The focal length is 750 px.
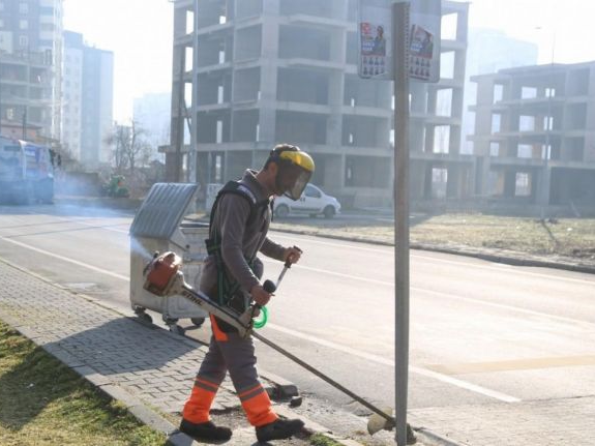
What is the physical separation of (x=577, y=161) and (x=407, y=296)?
238ft

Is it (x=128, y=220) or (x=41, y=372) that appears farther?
(x=128, y=220)

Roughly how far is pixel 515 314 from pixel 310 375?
4.28 metres

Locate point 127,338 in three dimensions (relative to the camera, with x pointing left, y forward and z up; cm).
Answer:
(156, 685, -106)

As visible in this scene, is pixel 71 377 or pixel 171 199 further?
pixel 171 199

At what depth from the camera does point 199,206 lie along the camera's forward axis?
135ft

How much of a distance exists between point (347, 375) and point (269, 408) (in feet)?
7.13

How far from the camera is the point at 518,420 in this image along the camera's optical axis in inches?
204

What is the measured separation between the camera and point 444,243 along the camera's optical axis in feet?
68.1

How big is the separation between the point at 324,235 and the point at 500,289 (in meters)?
11.5

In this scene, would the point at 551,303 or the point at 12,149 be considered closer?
the point at 551,303

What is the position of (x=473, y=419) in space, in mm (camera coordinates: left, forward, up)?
(-1201, 5147, -1343)

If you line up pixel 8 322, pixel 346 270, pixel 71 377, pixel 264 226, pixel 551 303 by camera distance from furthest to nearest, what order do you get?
pixel 346 270, pixel 551 303, pixel 8 322, pixel 71 377, pixel 264 226

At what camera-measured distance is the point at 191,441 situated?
4.17 metres

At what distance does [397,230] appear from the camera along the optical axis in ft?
13.6

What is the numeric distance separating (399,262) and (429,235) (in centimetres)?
2102

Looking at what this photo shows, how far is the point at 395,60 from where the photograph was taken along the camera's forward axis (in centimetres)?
413

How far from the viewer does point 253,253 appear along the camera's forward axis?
14.4 feet

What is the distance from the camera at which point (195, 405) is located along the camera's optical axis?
4291 mm

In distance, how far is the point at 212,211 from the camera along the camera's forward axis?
14.1ft

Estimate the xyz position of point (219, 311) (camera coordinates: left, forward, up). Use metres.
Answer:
(0.43, 4.17, -0.50)

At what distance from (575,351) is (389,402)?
2872 mm

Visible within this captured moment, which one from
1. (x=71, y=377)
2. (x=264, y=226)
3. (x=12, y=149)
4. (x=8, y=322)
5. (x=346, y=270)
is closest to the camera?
(x=264, y=226)
